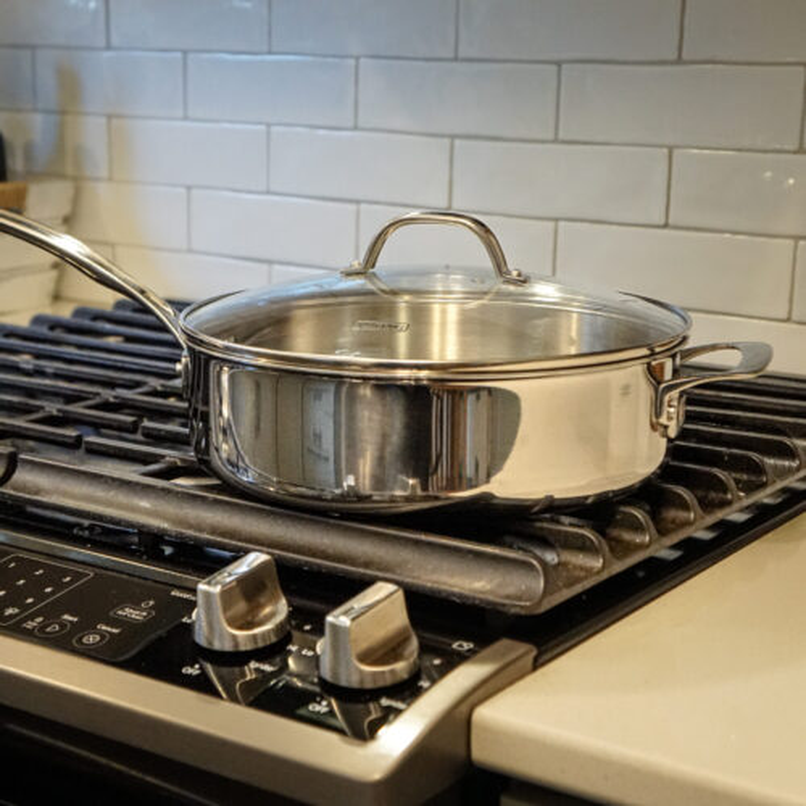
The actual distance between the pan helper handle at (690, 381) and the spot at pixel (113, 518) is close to 34 centimetres.
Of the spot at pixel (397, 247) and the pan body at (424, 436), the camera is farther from the spot at pixel (397, 247).
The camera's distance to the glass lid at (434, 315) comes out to 126 centimetres.
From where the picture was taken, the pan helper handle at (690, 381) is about 116 centimetres away.
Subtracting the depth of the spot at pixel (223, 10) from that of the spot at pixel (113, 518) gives -57 centimetres.
